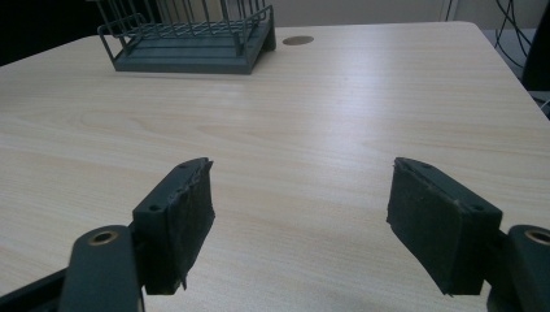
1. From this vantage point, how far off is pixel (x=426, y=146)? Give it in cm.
20.4 cm
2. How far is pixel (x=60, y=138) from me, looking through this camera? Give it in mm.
274 mm
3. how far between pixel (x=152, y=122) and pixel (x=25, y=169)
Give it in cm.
10.9 cm
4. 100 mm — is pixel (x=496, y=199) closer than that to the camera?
nope
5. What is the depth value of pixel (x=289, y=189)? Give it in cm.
18.7 cm
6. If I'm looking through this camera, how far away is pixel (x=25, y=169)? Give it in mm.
237 mm
